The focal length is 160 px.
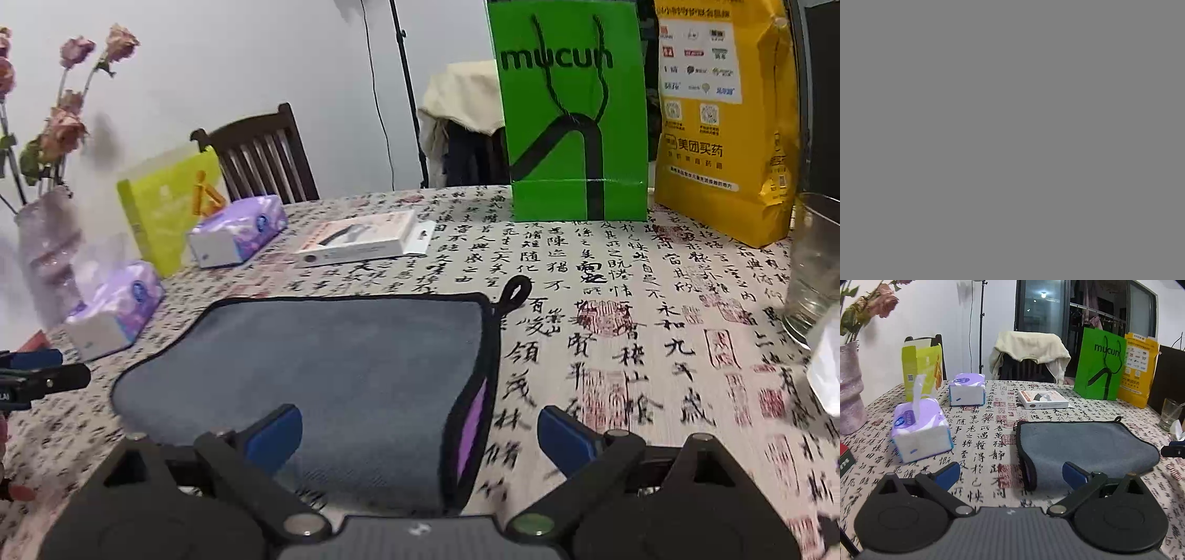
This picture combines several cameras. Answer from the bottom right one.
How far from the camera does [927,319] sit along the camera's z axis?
76.7cm

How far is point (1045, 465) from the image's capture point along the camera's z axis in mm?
206

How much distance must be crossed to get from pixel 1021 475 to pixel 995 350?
1.184 m

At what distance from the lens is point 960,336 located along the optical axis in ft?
4.595

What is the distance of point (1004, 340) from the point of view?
1.183 meters

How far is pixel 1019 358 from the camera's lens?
4.103 ft

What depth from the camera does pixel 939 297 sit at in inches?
32.81

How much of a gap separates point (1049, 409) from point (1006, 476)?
0.888 ft

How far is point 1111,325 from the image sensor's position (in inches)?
87.48

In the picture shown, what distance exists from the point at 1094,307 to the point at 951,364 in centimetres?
296.0

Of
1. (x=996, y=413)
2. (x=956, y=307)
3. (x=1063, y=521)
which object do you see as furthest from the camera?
(x=956, y=307)

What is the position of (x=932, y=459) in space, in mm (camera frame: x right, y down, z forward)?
(-136, 62, 249)

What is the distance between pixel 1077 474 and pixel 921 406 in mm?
277

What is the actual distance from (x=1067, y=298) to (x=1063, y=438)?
208.6cm

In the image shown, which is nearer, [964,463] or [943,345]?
[964,463]

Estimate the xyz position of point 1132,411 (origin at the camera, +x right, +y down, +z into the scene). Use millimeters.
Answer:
(465, -45, 488)

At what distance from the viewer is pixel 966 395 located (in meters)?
0.417

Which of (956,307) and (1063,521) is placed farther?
(956,307)

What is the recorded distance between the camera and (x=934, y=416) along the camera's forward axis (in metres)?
0.250

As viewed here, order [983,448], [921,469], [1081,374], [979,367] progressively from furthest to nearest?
[979,367] → [1081,374] → [983,448] → [921,469]

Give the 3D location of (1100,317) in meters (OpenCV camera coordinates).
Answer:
(1.679, -2.004, 2.205)

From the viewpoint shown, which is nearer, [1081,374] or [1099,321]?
[1081,374]

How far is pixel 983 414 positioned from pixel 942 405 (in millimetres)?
139
